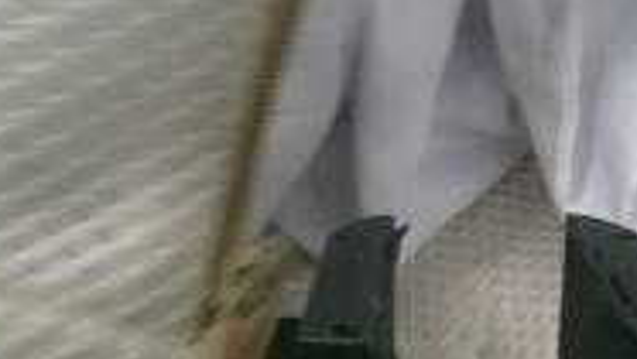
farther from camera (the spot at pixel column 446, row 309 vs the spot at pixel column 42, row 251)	spot at pixel column 446, row 309
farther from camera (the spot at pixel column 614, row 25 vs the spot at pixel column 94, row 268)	spot at pixel column 614, row 25
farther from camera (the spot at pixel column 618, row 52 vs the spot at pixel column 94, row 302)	spot at pixel column 618, row 52
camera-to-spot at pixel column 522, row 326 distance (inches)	6
